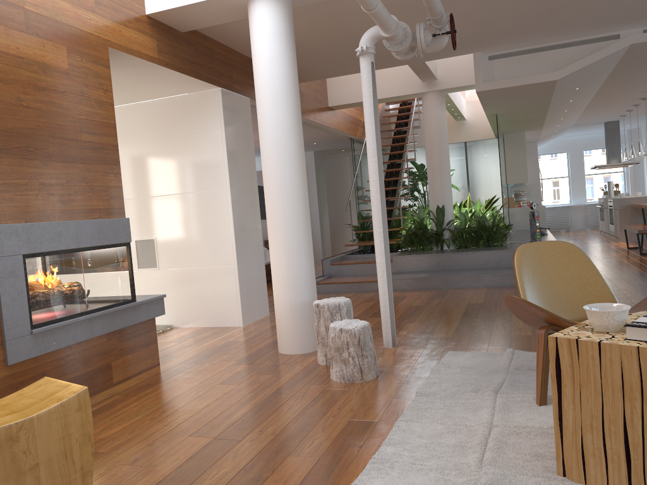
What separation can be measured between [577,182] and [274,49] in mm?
13380

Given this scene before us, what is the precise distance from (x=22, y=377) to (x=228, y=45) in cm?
362

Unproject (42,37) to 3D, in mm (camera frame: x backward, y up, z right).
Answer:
(-3289, 1204, -1649)

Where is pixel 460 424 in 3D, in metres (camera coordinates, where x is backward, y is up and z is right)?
(-2.54, -0.82, 0.62)

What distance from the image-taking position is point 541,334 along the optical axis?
2754 millimetres

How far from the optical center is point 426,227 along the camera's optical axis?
7.96 meters

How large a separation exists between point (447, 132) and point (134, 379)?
5.62m

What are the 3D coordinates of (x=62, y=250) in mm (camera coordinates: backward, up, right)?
(-3319, -47, -1547)

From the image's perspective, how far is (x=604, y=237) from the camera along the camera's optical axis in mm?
11922

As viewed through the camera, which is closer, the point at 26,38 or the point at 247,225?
the point at 26,38

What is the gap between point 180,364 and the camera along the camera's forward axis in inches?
162

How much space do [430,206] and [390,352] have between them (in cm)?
434

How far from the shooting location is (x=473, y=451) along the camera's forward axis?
2.22m

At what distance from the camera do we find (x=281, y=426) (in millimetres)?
2721

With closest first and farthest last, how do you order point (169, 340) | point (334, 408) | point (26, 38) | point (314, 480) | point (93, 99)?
1. point (314, 480)
2. point (334, 408)
3. point (26, 38)
4. point (93, 99)
5. point (169, 340)

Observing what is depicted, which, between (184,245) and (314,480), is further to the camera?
(184,245)

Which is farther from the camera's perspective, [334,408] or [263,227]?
[263,227]

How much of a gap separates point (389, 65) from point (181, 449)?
5333mm

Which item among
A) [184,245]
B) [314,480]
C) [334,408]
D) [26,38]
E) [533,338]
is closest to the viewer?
[314,480]

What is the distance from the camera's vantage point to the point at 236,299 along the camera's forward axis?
17.6ft

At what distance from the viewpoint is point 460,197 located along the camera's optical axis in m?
12.0

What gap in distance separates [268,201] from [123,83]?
5.94 feet

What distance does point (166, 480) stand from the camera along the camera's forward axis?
224cm
